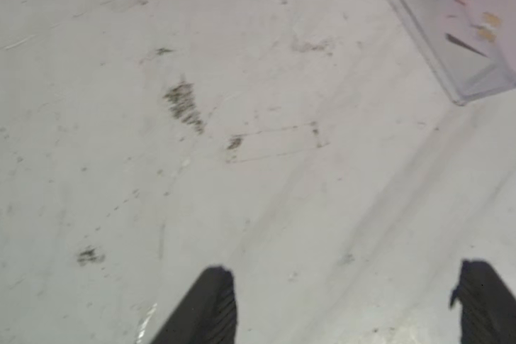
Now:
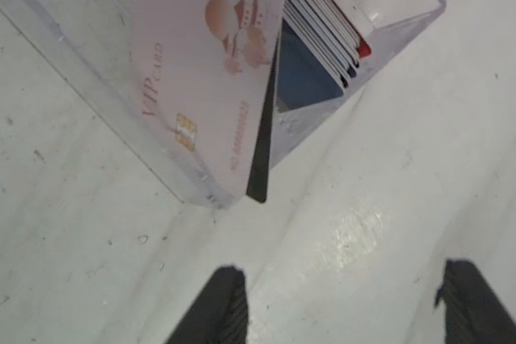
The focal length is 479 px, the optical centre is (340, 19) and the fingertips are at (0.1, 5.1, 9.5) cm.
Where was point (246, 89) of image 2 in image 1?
out of view
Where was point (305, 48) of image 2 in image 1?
out of view
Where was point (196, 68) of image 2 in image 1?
out of view
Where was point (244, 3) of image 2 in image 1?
out of view
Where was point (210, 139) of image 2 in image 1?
[511, 30]
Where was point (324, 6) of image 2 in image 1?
out of view
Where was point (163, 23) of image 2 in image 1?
out of view
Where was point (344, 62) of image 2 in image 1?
out of view
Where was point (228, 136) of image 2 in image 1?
out of view
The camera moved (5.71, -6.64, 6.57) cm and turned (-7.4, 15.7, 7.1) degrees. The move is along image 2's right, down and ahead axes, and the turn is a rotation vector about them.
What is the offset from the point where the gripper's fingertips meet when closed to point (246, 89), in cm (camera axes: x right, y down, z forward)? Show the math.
In image 1: out of view, so can't triangulate
Estimated depth: about 14.3 cm
Right of the camera = (x - centre x) * depth / focal length = (246 - 340) * 14.3 / 479 = -2.8 cm
Down from the camera = (y - centre y) * depth / focal length = (89 - 19) * 14.3 / 479 = 2.1 cm
Offset = (right, down, depth) - fingertips = (-2.8, 2.1, 14.3) - (0.1, 5.1, 9.5) = (-2.9, -3.0, 4.8) cm
Is that point where the fingertips would close? no
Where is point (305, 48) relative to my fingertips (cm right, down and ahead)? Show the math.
In image 1: out of view, so can't triangulate
Estimated depth: about 14.4 cm
Right of the camera = (x - centre x) * depth / focal length = (305 - 340) * 14.4 / 479 = -1.1 cm
Down from the camera = (y - centre y) * depth / focal length = (48 - 19) * 14.4 / 479 = 0.9 cm
Offset = (right, down, depth) - fingertips = (-1.1, 0.9, 14.4) - (0.1, 5.1, 9.5) = (-1.2, -4.2, 4.9) cm
Is that point where the fingertips would close? no
